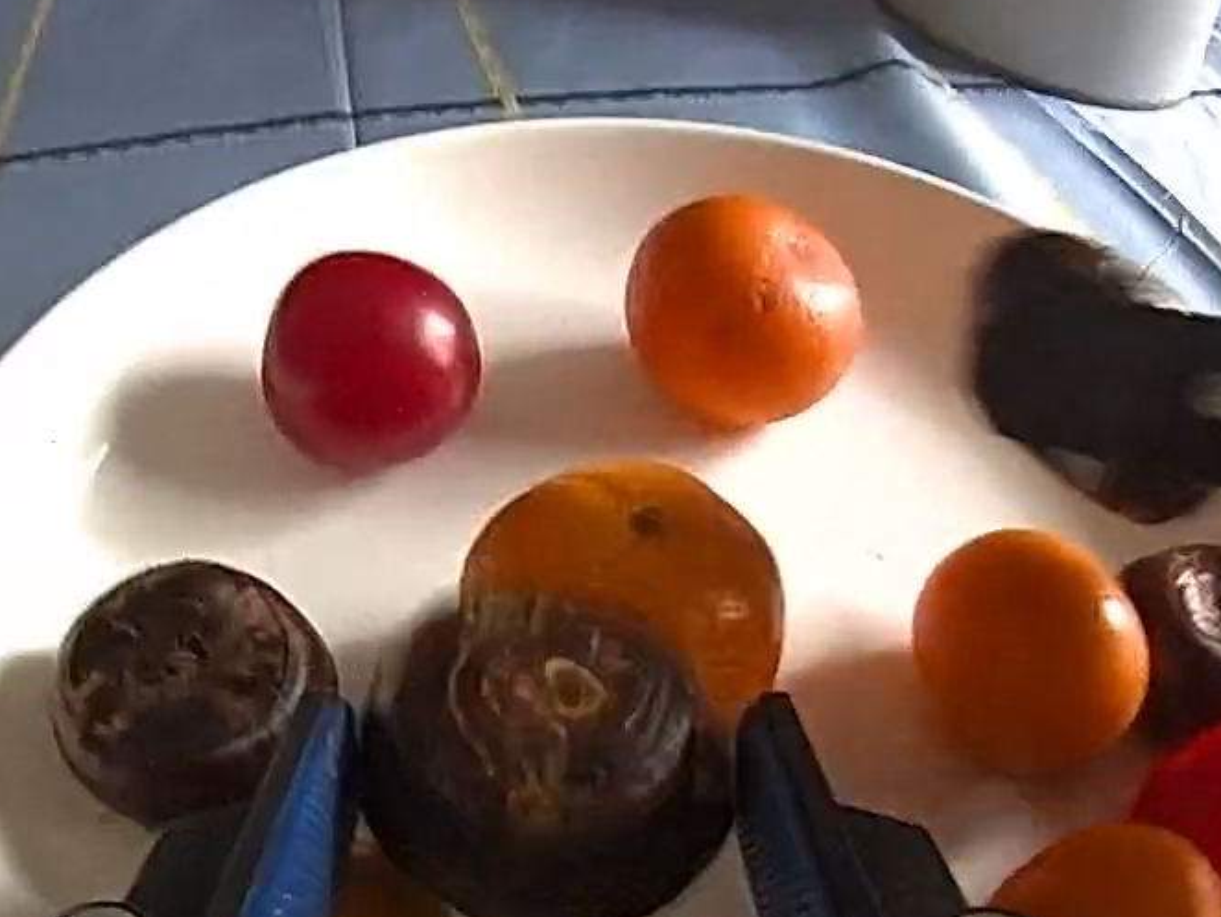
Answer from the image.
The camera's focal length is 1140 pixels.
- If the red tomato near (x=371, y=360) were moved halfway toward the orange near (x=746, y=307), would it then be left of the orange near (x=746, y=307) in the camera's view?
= yes
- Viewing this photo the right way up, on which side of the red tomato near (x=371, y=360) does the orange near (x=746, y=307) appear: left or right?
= right
